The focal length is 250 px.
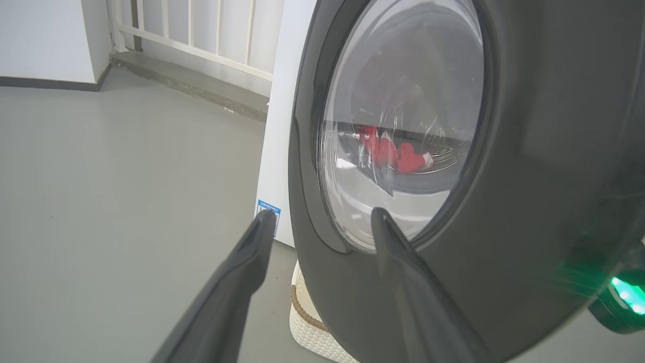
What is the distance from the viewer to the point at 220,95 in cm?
114.6

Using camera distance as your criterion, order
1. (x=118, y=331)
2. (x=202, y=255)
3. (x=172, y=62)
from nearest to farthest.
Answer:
(x=118, y=331)
(x=202, y=255)
(x=172, y=62)

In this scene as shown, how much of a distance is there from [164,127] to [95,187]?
42.1 centimetres

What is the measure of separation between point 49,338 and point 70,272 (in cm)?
14.2

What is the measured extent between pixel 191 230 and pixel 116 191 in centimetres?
28.0

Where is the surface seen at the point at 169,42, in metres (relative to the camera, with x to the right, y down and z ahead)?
(-0.732, -0.673, 1.169)

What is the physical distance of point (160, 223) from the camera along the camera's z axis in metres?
0.668

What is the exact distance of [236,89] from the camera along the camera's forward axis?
1201 millimetres

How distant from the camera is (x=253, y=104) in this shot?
1.132 metres

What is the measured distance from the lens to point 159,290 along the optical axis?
0.527 meters

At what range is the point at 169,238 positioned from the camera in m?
0.640

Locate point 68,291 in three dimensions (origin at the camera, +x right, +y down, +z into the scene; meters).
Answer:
(-0.509, 0.225, 0.477)

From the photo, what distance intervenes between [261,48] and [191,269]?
3.011 feet

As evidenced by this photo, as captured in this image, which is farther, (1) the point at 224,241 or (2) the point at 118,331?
(1) the point at 224,241

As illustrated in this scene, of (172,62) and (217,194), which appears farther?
(172,62)

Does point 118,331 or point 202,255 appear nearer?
point 118,331

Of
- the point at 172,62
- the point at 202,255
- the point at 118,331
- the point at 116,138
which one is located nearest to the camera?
the point at 118,331

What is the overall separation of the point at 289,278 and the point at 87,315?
1.343ft

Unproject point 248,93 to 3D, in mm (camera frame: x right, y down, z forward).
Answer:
(-347, -421, 1195)

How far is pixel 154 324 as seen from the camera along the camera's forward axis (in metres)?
0.472

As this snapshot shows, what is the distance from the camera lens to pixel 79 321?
1.445 feet

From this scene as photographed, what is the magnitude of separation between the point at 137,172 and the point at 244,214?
0.396 metres

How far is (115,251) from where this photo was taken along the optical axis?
1.872 feet
